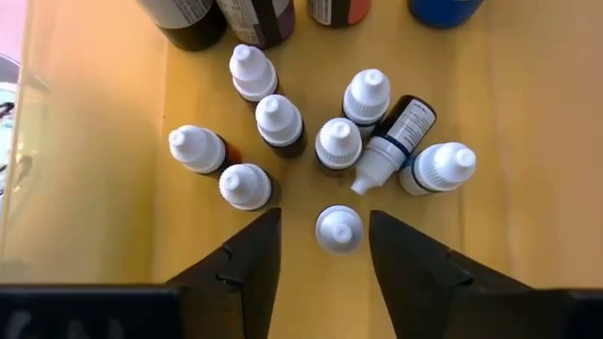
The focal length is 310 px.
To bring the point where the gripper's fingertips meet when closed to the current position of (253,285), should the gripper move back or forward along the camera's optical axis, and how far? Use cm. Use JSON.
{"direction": "back", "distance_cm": 4.4}

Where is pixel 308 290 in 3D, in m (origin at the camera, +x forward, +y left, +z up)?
(0.140, -0.002, -0.054)

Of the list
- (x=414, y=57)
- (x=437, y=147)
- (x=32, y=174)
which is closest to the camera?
(x=437, y=147)

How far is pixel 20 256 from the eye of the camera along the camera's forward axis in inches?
5.00

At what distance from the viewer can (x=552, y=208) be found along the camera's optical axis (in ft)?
0.452

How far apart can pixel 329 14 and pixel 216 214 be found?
0.363 feet

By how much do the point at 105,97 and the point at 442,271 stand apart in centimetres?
17.7

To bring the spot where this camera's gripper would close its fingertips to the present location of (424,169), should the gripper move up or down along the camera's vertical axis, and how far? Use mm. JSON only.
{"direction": "up", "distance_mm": 20}

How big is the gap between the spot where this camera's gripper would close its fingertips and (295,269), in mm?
44

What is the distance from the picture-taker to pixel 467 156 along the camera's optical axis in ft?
0.320

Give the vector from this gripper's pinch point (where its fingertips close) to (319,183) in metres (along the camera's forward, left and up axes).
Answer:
(0.038, 0.002, 0.014)

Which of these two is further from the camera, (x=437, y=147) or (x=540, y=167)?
(x=540, y=167)

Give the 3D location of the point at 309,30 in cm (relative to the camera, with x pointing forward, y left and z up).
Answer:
(15.9, -0.3, 7.4)

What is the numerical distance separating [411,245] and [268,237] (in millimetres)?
37

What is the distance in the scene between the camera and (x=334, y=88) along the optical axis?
0.153 meters

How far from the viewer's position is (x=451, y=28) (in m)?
0.154

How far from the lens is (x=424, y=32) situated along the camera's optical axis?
0.154 metres

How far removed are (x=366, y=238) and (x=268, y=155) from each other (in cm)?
6.1

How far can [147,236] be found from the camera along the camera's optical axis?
14.7 centimetres

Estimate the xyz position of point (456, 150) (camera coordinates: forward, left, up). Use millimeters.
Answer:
(100, -50, 7)

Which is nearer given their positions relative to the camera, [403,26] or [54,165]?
[54,165]

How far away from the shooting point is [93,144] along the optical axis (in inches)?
5.90

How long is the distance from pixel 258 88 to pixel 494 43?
12.2cm

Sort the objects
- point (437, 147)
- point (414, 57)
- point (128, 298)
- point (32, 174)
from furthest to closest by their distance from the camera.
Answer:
point (414, 57) → point (32, 174) → point (437, 147) → point (128, 298)

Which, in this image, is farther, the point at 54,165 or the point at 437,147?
the point at 54,165

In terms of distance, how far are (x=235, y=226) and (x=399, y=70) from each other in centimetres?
11.2

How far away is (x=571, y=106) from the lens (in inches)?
5.67
